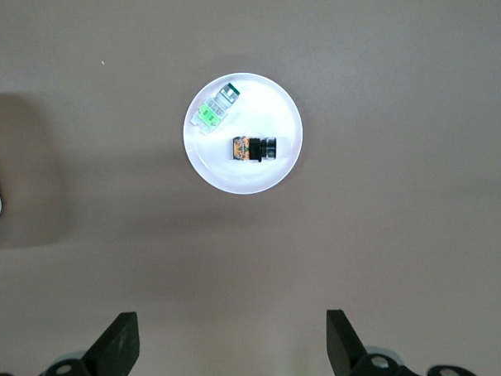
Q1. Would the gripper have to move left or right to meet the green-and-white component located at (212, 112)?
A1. left

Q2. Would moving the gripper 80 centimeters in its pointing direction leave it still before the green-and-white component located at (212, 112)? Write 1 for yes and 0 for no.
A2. 0

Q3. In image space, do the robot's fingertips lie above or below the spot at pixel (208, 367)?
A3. above

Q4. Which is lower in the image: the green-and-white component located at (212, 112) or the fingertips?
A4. the fingertips

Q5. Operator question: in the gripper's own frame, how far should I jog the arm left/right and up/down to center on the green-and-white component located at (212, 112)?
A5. 4.7 centimeters left and 15.3 centimeters up

